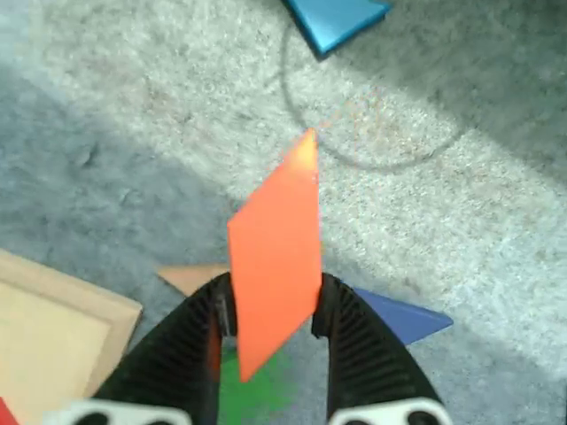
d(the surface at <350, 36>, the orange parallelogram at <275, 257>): 10.8 centimetres
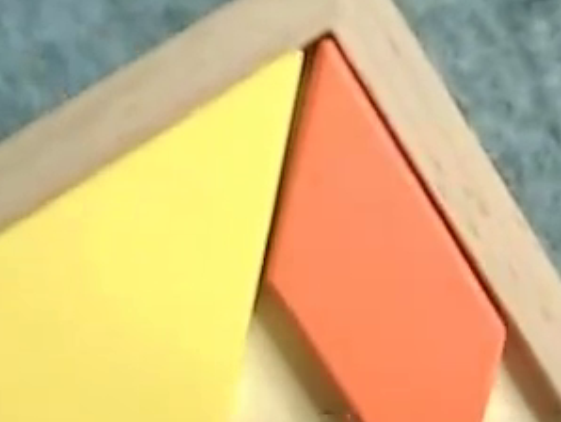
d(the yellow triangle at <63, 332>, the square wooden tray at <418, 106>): 5.8 centimetres
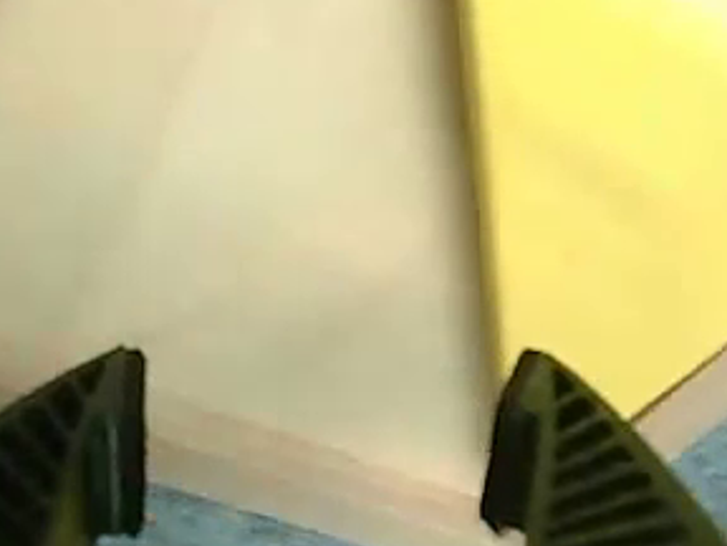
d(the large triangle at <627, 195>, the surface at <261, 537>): 9.1 centimetres
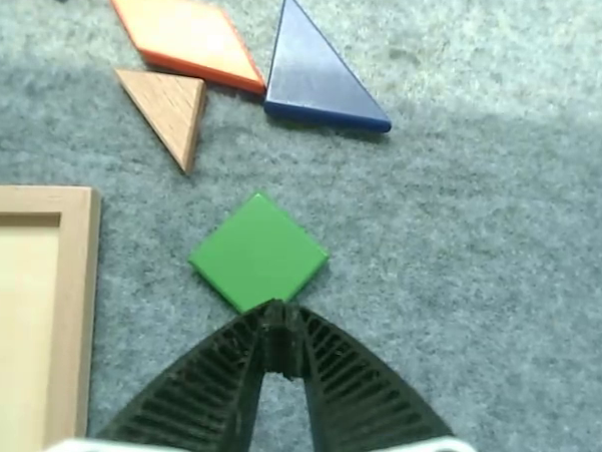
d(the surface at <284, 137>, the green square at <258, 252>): 4.7 centimetres
